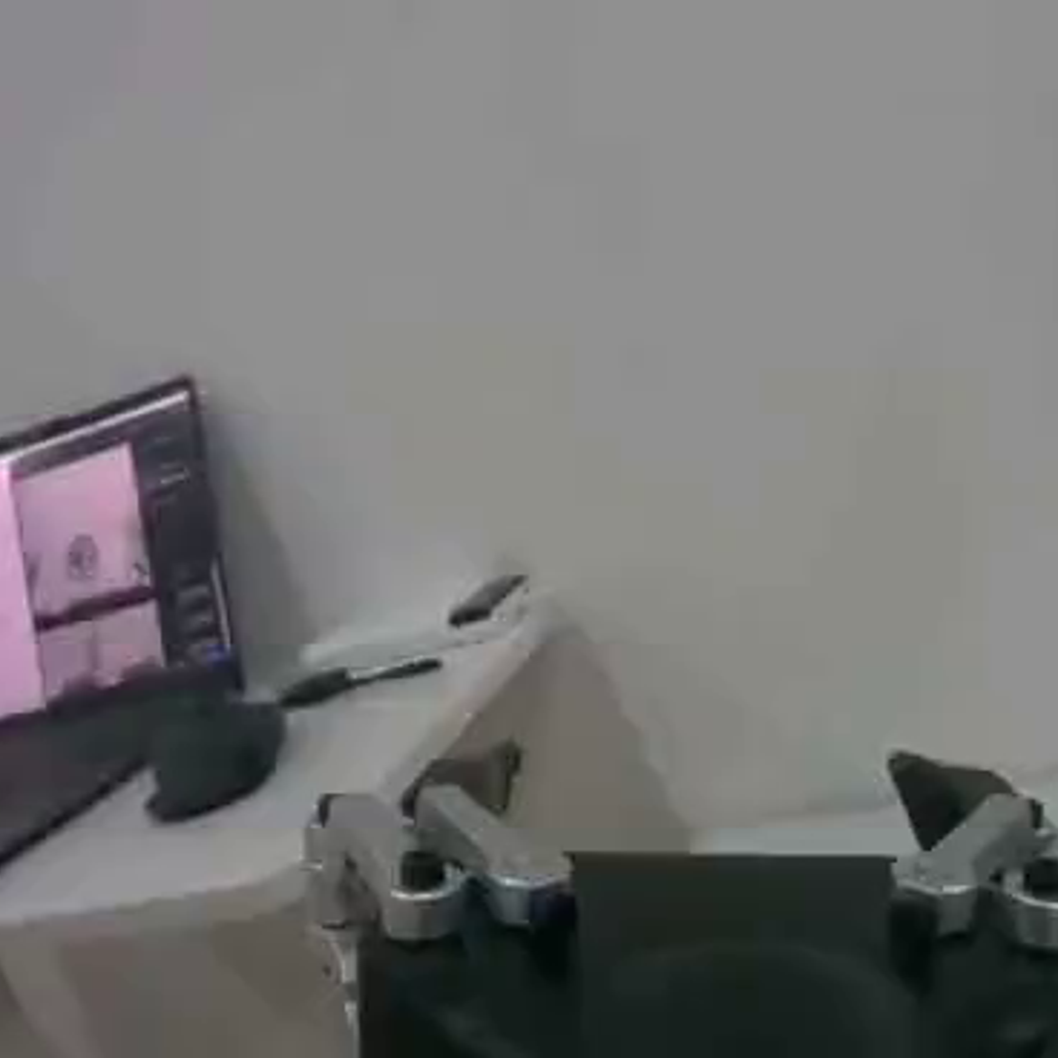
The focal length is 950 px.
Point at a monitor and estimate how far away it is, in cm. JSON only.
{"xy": [50, 541], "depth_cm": 79.2}
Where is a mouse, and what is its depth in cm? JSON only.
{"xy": [217, 748], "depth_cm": 52.7}
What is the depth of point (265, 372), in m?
0.75
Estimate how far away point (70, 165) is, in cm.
75.5
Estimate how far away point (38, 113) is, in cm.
75.2
